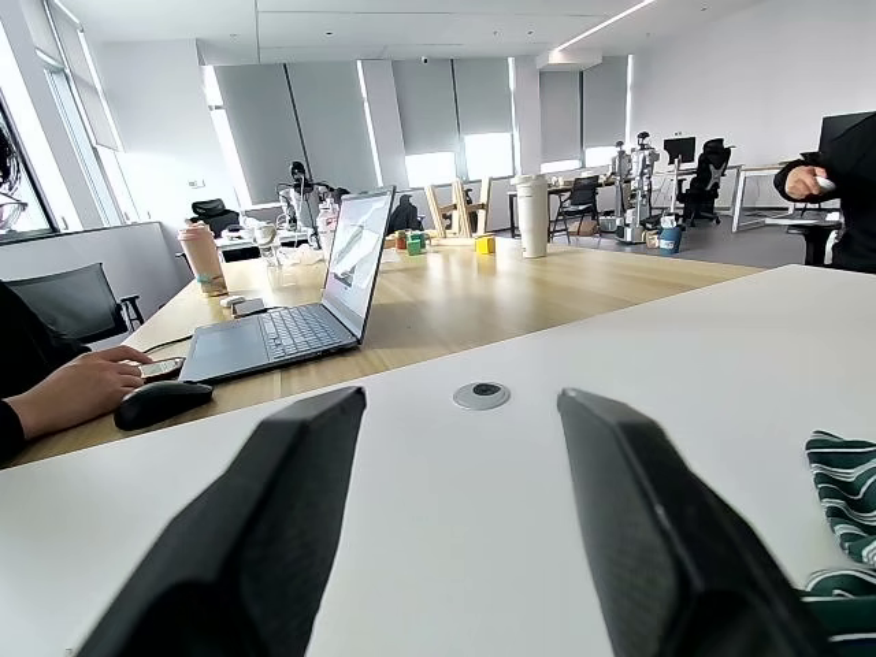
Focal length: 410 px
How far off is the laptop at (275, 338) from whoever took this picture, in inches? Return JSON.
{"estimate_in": 24.2}
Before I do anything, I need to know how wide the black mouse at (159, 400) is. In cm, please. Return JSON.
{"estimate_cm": 4.3}
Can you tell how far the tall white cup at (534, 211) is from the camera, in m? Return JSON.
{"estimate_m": 1.071}
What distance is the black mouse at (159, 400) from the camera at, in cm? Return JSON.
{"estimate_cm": 44.6}
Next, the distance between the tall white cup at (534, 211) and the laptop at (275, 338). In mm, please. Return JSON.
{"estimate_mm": 748}
